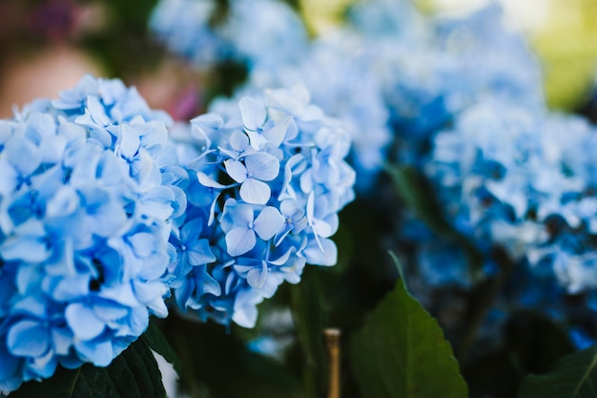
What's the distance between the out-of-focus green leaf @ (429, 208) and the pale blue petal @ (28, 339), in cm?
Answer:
35.7 centimetres
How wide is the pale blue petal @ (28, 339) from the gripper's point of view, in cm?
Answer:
2.1 centimetres
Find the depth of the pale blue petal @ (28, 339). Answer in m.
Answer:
0.458 metres
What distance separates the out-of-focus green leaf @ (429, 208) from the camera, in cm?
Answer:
71.9 centimetres
